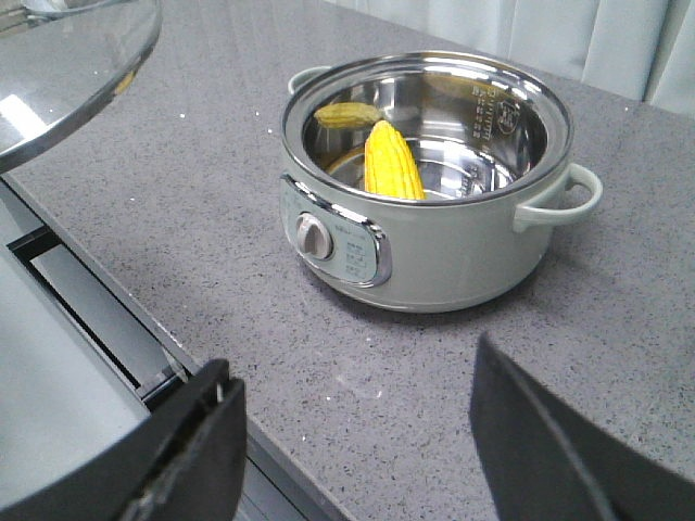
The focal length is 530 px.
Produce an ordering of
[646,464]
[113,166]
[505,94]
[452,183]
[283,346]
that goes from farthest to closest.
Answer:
1. [113,166]
2. [452,183]
3. [505,94]
4. [283,346]
5. [646,464]

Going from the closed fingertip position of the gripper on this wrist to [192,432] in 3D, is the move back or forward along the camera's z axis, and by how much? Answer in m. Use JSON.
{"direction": "back", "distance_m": 0.030}

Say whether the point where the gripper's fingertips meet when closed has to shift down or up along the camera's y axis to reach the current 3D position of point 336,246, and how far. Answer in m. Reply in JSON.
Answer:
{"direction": "up", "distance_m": 0.033}

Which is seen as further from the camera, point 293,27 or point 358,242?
point 293,27

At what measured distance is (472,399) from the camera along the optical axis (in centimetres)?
11.3

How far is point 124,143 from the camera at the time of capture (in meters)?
0.683

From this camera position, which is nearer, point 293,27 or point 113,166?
point 113,166

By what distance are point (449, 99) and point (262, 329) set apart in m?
0.280

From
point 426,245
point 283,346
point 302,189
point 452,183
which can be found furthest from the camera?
point 452,183

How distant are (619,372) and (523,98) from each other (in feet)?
0.787

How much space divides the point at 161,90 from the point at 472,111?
0.485 meters

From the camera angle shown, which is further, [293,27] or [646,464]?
[293,27]

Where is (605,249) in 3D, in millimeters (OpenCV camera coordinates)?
(249, 1, 514)

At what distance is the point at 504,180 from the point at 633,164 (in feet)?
0.727

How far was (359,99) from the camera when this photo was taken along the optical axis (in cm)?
51.3

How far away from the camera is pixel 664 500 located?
62 mm

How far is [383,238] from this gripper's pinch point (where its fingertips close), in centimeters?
26.9

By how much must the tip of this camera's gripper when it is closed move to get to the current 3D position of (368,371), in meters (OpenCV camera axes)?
(0.016, 0.067, 0.309)

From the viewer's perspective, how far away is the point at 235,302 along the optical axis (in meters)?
0.484

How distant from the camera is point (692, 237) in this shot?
1.710 ft

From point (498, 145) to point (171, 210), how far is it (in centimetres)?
34.7

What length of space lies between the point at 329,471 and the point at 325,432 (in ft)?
0.094

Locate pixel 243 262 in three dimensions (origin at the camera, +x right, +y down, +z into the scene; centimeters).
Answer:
(-9.8, 1.4, 52.1)

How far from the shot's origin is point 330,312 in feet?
1.545

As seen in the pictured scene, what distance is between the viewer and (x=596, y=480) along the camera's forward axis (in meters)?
0.068

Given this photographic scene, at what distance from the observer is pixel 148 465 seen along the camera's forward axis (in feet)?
0.244

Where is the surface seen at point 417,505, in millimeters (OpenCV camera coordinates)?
(48, 168, 351)
